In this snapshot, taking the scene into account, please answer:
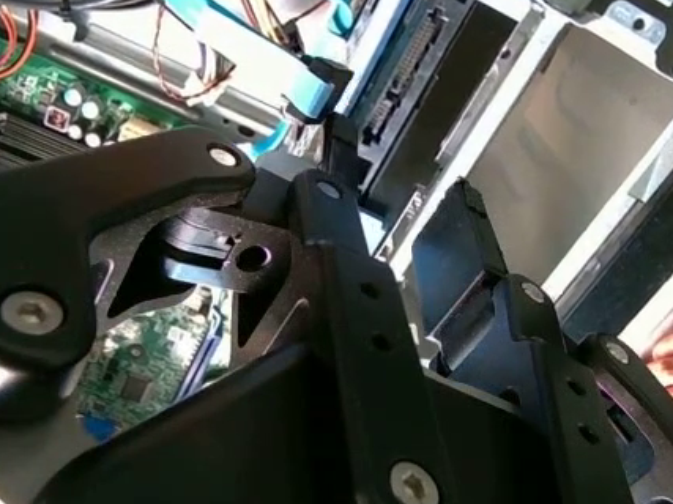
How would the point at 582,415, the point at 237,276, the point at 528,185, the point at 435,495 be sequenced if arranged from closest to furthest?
1. the point at 435,495
2. the point at 582,415
3. the point at 237,276
4. the point at 528,185

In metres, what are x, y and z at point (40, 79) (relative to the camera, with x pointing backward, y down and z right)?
(-0.301, -0.083, -0.142)

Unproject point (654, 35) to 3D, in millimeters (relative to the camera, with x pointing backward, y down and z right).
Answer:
(-150, -54, 80)

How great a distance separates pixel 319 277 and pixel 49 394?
0.126 feet

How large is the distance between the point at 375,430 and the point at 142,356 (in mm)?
348

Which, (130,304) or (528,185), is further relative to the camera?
(528,185)

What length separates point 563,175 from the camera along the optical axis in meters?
0.239

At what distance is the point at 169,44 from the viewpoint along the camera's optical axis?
303 millimetres

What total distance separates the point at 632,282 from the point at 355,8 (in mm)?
126

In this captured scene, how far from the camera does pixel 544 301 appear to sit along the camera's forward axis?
11.9 cm

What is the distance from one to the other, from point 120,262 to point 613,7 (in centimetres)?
13.0

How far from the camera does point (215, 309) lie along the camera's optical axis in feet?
1.202

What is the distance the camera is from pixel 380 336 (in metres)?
0.084

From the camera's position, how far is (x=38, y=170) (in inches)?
3.42

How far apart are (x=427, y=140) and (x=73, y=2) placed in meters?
0.163

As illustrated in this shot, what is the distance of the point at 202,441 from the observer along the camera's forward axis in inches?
2.68

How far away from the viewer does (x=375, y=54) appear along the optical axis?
16.6 centimetres

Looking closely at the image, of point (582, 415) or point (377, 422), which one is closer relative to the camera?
point (377, 422)

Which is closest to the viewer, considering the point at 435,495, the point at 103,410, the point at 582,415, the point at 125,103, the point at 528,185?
the point at 435,495

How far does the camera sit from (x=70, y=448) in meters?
0.068

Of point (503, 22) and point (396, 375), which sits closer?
point (396, 375)

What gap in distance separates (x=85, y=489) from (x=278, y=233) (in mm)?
59

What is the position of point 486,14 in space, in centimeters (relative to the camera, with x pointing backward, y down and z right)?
(-15.4, -6.0, 3.8)
